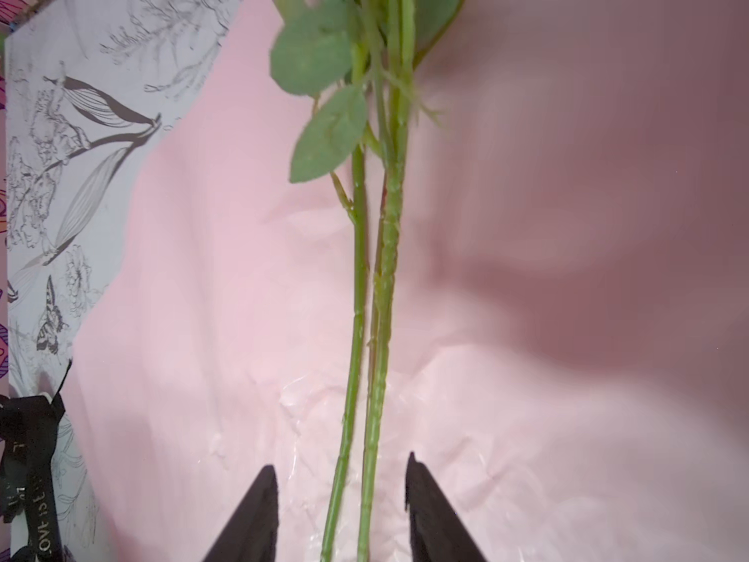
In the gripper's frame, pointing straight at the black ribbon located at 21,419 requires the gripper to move down.
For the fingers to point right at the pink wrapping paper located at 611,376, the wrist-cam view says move up.
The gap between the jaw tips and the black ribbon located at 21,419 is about 17 in.
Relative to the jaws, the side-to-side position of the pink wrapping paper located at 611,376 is 4 in to the right.
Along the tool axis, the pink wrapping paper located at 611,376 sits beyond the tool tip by 1 in.
